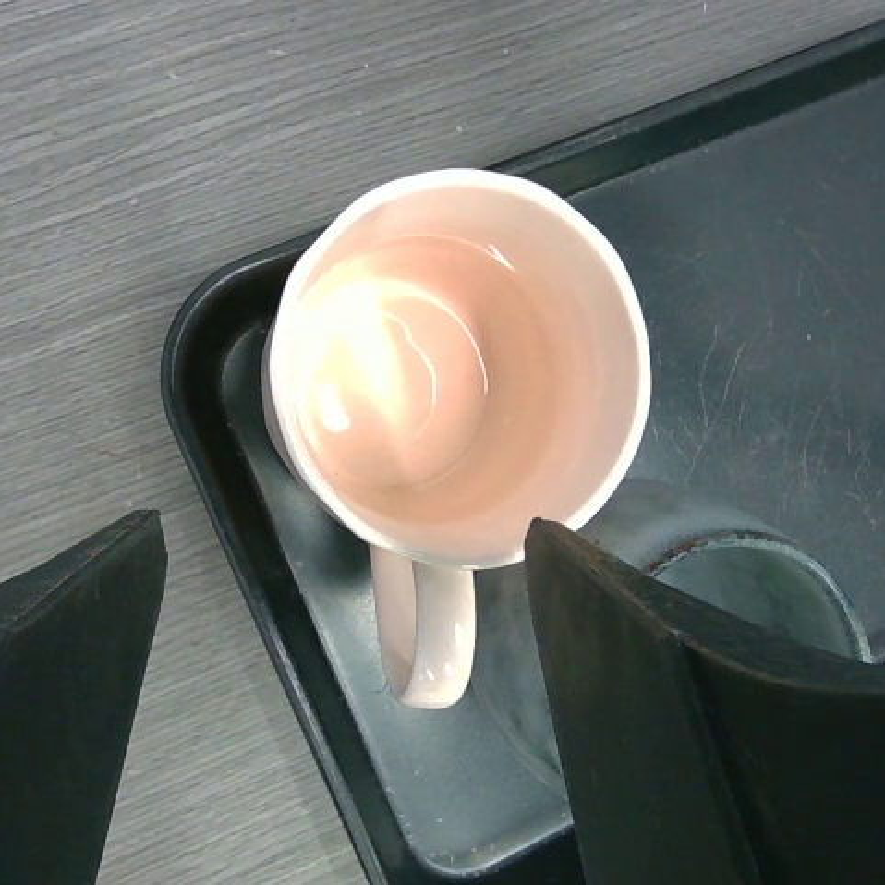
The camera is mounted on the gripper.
- What side-to-side motion aligns the claw with the tray located at 769,204? Reply in plain English.
- 15.7 cm right.
- Would the gripper still be short of the tray located at 769,204 after advancing 9 cm in the direction it points? (yes/no)
- yes
